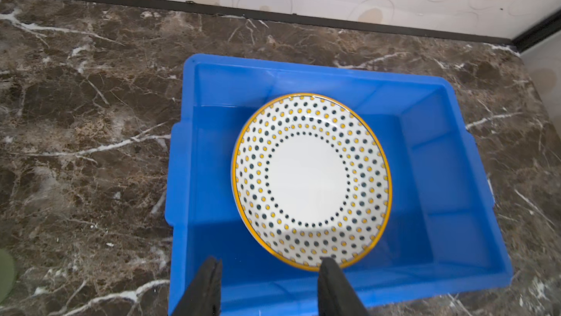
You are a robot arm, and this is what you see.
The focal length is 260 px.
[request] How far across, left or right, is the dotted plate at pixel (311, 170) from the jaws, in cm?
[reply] Best guess: 6.2 centimeters to the right.
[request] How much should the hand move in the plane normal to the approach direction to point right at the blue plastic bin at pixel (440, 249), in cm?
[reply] You'd move 24.5 centimeters to the right and 21.8 centimeters down.
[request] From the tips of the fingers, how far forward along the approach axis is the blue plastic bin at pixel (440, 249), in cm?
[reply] 18.9 centimeters ahead.
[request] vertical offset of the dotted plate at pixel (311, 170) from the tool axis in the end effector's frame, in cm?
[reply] The gripper's vertical error to the dotted plate at pixel (311, 170), expressed in its own frame, is 11.6 centimeters down.
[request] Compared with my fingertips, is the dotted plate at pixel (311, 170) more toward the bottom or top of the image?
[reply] The dotted plate at pixel (311, 170) is closer to the top edge than the fingertips.
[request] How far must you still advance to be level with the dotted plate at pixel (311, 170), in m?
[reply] Roughly 0.224 meters.
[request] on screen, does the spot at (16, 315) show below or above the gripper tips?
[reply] The spot at (16, 315) appears below the gripper tips in the picture.
